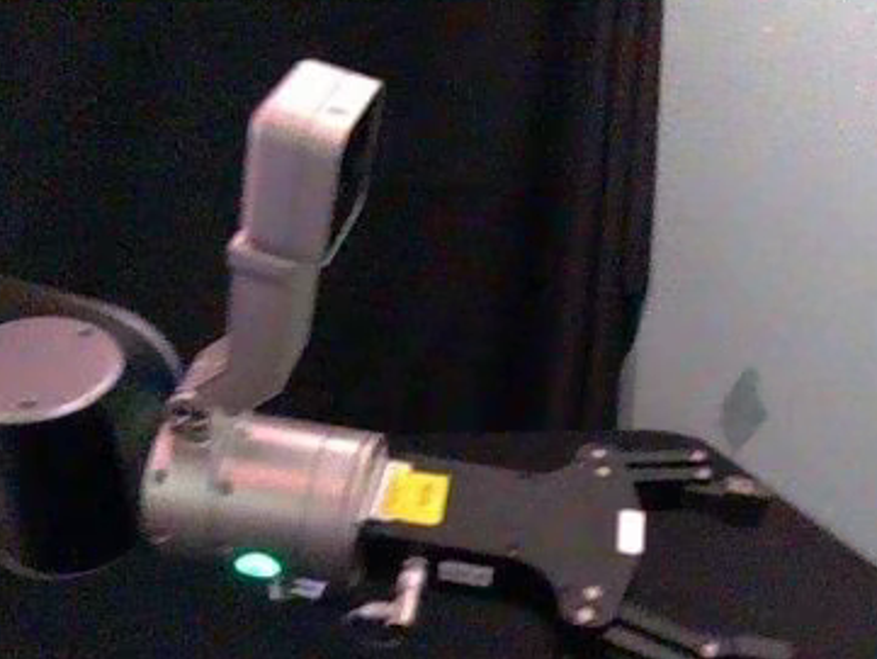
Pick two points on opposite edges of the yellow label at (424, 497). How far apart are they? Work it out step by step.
Actual span ≈ 2.3 cm
Edge pixels: (384, 489), (446, 502)
Span in the image = √((446 − 384)² + (502 − 489)²) = 63 px
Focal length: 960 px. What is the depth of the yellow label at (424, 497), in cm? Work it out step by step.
Distance from the camera = focal length × actual span ÷ span in the image = 960 × 2.3 ÷ 63 = 35.0 cm
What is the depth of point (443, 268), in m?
0.938
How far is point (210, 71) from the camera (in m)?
0.795
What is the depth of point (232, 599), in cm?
55.0
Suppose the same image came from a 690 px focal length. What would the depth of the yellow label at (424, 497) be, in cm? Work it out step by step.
Distance from the camera = focal length × actual span ÷ span in the image = 690 × 2.3 ÷ 63 = 25.2 cm
